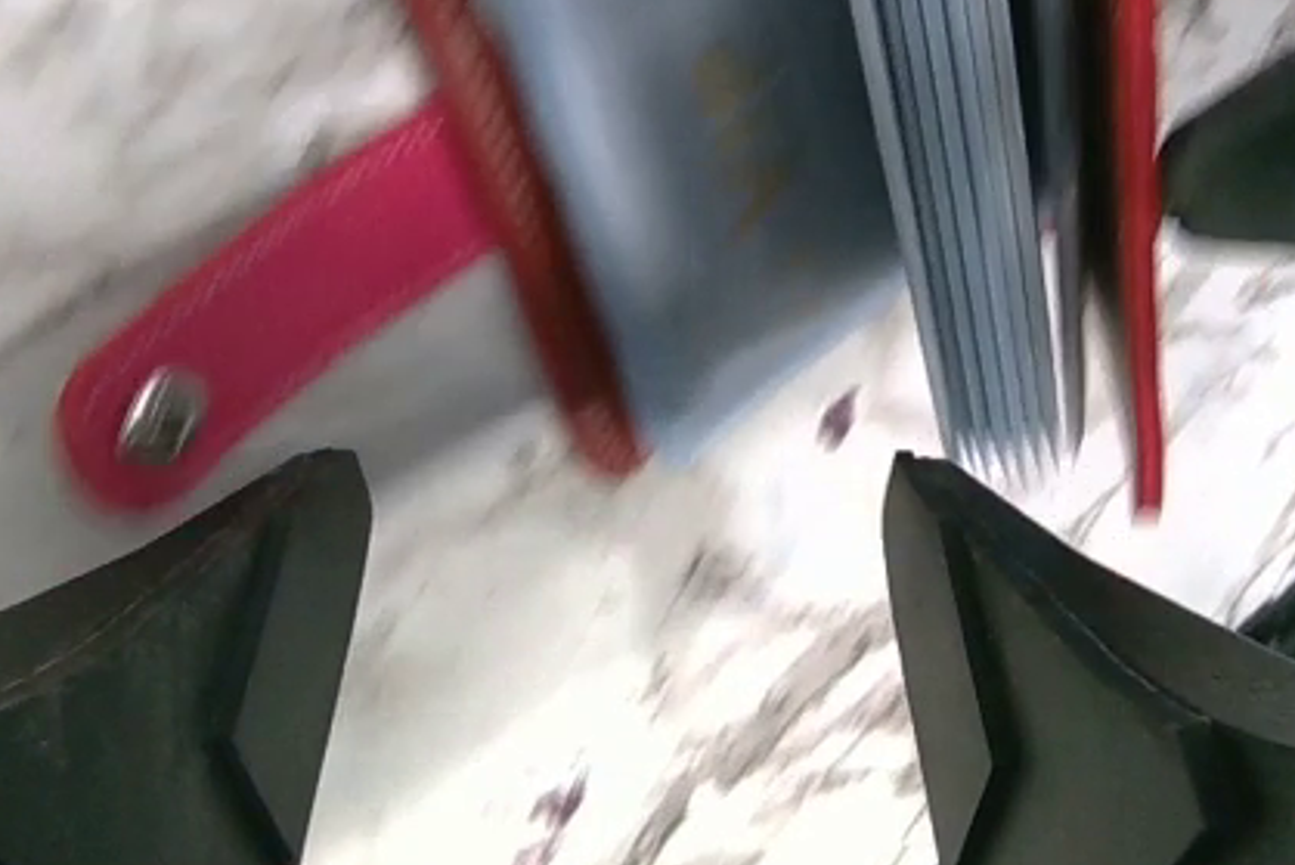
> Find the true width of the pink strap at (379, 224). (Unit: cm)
1.9 cm
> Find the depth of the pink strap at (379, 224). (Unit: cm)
14.4 cm
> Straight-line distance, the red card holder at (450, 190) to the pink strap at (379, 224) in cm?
1.0 cm
